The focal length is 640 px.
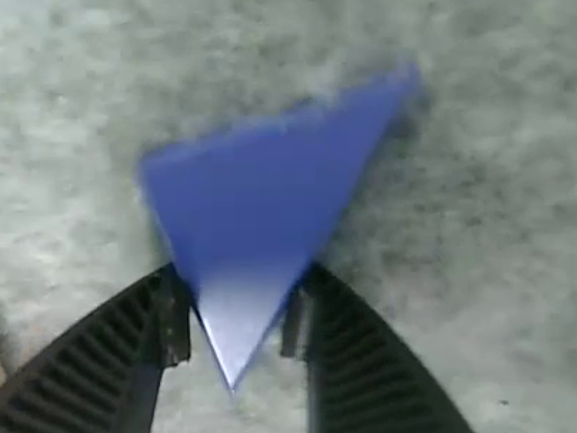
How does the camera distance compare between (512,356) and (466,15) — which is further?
(512,356)

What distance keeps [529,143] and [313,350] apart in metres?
0.049

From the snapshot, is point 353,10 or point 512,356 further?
point 512,356

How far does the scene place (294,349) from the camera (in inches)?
4.44

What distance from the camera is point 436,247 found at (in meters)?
0.116

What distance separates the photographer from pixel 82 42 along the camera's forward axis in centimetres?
10.6

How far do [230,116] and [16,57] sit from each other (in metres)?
0.039

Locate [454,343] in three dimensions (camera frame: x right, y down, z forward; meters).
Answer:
(0.031, 0.023, 0.122)

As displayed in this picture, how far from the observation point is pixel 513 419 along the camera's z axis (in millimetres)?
128

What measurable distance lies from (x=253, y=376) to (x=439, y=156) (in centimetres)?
5.6

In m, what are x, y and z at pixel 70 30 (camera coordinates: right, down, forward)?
(-0.037, -0.031, 0.106)

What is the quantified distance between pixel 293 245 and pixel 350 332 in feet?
0.055

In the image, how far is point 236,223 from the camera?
108 mm

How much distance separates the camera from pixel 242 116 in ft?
0.358

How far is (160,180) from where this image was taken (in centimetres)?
10.8

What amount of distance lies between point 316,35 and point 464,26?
0.023 metres

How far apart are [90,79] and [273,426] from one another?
0.076 m

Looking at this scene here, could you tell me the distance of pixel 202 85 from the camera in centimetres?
10.8

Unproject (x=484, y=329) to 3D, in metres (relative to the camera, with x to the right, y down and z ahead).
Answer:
(0.036, 0.020, 0.121)

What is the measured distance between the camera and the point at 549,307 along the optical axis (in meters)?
0.119
